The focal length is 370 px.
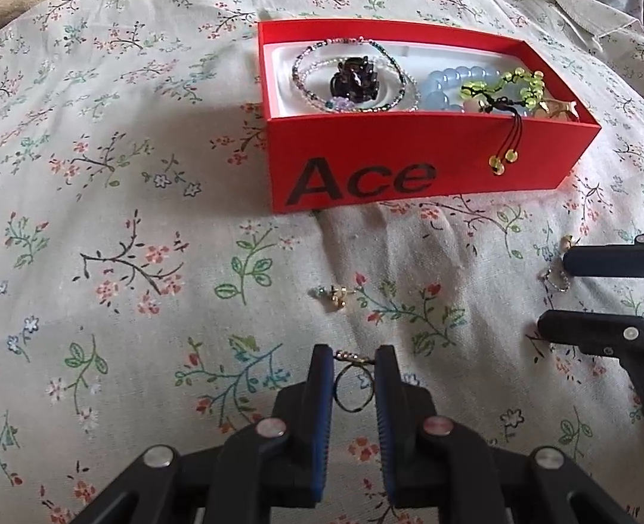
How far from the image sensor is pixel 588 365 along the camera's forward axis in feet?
0.442

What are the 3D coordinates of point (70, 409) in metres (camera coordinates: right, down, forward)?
(-0.108, 0.061, 0.119)

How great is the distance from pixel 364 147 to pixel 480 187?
0.259ft

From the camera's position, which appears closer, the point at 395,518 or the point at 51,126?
the point at 395,518

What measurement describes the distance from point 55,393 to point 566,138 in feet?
0.894

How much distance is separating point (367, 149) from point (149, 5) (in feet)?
1.081

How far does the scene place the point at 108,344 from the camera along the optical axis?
0.442ft

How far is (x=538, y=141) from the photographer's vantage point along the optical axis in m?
0.153

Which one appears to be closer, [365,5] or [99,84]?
[99,84]

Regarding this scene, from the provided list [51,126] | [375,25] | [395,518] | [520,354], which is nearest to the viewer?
[395,518]

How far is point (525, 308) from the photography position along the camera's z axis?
5.91 inches

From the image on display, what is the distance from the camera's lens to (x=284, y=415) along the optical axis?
8.0cm

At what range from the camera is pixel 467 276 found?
154 millimetres

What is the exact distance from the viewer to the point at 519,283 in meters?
0.157

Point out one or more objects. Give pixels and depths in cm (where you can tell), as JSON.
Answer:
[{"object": "pale blue bead bracelet", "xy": [442, 89]}, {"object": "thin beaded bracelet", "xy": [308, 62]}, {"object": "red box", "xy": [427, 170], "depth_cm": 16.3}, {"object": "floral bedspread", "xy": [70, 259], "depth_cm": 14.9}, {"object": "dark hair clip", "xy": [356, 77], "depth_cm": 15.7}, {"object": "green bead bracelet", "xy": [511, 86]}]

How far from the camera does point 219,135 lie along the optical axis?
7.84 inches

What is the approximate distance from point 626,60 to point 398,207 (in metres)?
0.492

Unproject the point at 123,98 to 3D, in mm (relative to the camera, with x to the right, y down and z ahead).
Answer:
(-146, -117, 219)
